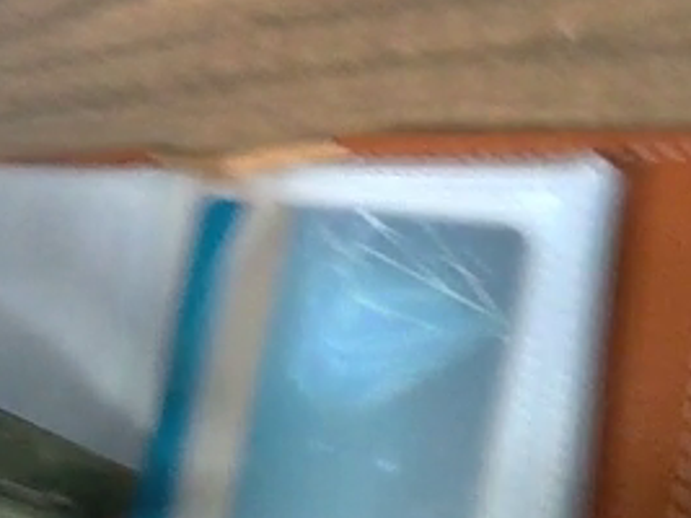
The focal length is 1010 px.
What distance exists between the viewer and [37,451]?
0.496ft

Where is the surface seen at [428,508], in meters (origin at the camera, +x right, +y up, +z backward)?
(0.010, -0.031, -0.121)

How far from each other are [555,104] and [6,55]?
0.425 ft

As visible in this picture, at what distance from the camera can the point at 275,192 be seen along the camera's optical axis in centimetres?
14.7

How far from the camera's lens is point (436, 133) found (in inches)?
5.82

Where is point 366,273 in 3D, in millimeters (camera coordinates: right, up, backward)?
(3, -2, -134)

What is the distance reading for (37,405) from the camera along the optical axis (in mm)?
181

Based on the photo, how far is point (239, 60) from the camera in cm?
17.6

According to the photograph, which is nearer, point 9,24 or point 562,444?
point 562,444

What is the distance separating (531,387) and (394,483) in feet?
0.07

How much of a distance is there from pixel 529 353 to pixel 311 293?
0.03 m

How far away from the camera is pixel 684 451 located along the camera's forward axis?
114mm

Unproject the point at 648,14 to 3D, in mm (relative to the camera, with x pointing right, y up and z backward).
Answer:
(39, 31, -133)

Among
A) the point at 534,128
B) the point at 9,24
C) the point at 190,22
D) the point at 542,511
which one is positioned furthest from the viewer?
the point at 9,24

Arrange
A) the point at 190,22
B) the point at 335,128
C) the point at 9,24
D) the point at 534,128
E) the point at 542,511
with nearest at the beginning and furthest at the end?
the point at 542,511, the point at 534,128, the point at 335,128, the point at 190,22, the point at 9,24

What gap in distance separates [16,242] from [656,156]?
12.5 centimetres

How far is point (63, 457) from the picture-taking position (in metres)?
0.15

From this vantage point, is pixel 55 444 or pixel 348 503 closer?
pixel 348 503

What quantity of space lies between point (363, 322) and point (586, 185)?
33 mm

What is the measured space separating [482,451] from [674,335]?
0.03 meters

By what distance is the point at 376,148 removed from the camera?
0.15 meters

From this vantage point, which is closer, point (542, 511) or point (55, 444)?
point (542, 511)

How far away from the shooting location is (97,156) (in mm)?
190
